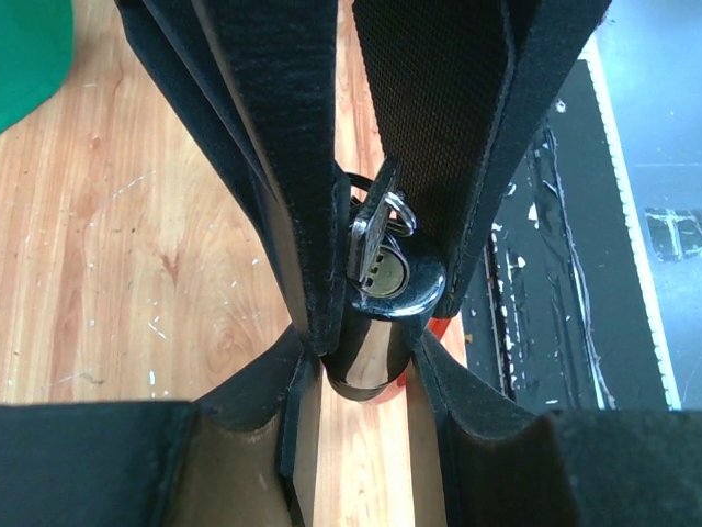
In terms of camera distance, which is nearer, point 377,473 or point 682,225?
point 377,473

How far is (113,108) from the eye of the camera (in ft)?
1.194

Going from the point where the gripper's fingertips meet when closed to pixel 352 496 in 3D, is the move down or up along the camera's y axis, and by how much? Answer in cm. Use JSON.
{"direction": "down", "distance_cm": 12.8}

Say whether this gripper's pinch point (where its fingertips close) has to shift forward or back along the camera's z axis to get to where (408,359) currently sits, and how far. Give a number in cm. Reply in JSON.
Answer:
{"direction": "back", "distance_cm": 3.4}

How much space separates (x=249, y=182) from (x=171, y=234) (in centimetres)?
26.3

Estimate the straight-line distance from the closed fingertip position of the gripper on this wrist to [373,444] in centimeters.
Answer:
18.8

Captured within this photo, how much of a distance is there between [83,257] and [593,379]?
0.368m

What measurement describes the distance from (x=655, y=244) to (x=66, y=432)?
0.433 metres

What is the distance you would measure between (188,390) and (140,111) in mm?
212

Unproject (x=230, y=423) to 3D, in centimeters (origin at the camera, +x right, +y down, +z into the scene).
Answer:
(-1.8, 2.3, 7.0)

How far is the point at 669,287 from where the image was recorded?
36.1cm

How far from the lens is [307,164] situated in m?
0.065

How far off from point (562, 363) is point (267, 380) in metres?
0.302

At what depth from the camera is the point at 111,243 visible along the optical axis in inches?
13.08

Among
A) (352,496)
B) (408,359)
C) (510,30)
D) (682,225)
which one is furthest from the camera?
(682,225)

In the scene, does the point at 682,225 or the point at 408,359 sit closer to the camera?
the point at 408,359

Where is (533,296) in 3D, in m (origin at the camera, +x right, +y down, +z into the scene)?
(0.139, 0.025, 0.352)

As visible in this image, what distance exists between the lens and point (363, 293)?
90 millimetres

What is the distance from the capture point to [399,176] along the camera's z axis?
95 mm

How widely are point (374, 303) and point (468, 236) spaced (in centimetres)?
2.2

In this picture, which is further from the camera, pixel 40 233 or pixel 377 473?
pixel 40 233

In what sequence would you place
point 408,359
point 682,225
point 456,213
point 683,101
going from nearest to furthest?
1. point 456,213
2. point 408,359
3. point 682,225
4. point 683,101

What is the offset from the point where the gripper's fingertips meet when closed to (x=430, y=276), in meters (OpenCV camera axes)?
(0.009, -0.018, -0.056)

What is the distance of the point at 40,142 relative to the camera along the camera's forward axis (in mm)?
349

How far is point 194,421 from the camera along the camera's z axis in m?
0.040

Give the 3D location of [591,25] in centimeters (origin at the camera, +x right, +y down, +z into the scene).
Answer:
(3.5, -3.4, 6.6)

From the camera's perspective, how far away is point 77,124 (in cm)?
35.7
